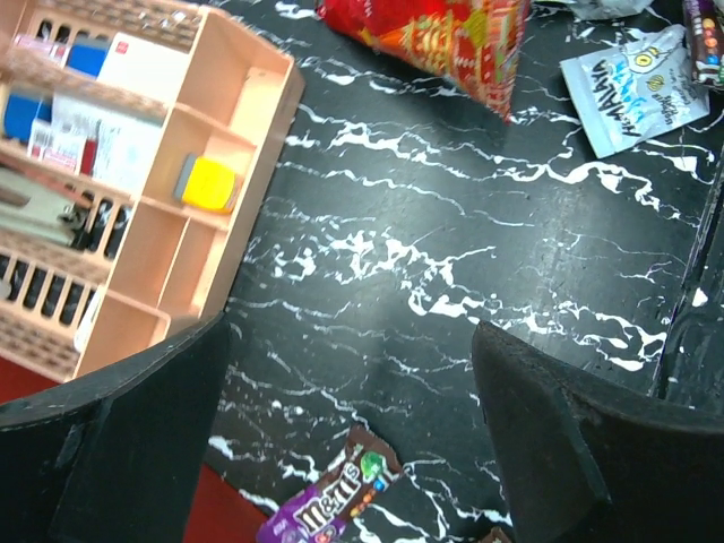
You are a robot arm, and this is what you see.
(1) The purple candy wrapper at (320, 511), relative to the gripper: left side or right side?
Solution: Left
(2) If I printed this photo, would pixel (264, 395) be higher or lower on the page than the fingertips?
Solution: Lower
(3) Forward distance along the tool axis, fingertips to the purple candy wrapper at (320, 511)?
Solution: 0.005 m
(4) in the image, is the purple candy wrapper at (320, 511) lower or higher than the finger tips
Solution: Lower
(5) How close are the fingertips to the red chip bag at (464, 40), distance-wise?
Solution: 0.247 m
